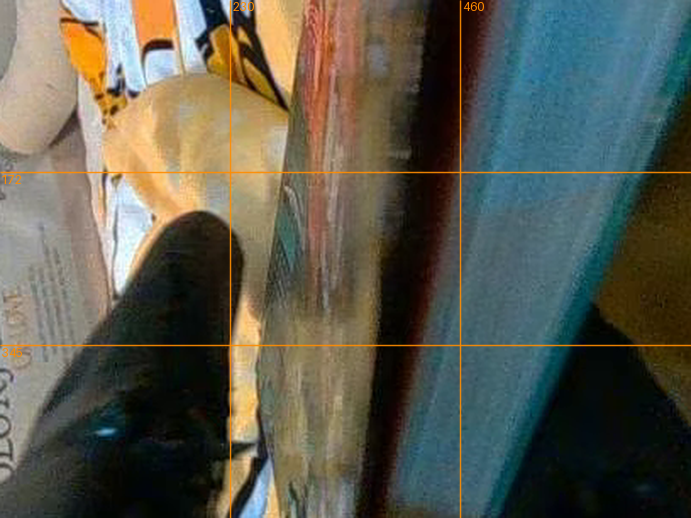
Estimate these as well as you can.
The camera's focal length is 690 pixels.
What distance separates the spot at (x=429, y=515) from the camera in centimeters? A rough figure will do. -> About 7cm
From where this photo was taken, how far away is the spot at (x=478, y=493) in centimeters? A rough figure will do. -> About 7cm
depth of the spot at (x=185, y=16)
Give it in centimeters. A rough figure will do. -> About 24cm
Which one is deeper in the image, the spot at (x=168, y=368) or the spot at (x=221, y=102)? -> The spot at (x=221, y=102)
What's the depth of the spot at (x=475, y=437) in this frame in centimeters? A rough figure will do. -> About 6cm
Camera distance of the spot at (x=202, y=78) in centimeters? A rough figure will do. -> About 21cm
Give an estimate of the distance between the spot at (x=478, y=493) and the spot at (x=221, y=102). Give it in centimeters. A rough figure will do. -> About 15cm
